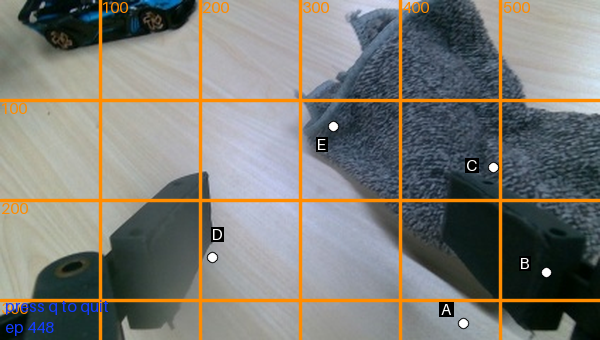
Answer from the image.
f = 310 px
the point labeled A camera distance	5.3 inches
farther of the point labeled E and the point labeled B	the point labeled E
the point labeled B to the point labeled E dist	4.8 inches
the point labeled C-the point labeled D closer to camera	the point labeled C
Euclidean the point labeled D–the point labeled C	5.6 inches
